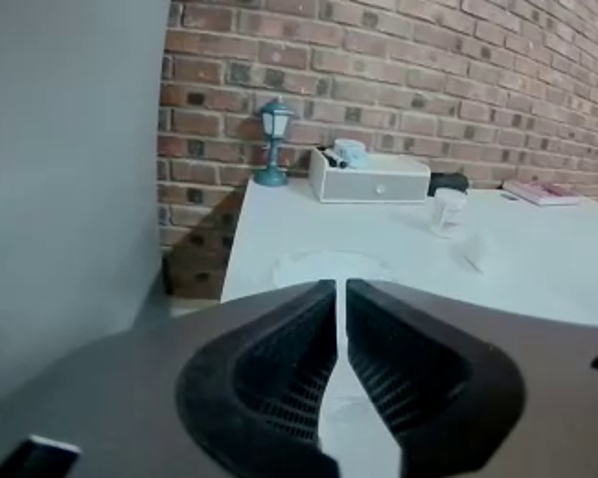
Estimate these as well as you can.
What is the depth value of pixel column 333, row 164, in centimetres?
around 51.2 centimetres
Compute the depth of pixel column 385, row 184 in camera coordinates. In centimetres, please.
around 53.8 centimetres
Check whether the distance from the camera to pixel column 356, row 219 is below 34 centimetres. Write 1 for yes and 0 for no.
0
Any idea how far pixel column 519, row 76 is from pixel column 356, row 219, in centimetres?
around 70.5 centimetres
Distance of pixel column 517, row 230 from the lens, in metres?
around 0.490 metres
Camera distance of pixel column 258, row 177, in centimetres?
around 59.4 centimetres
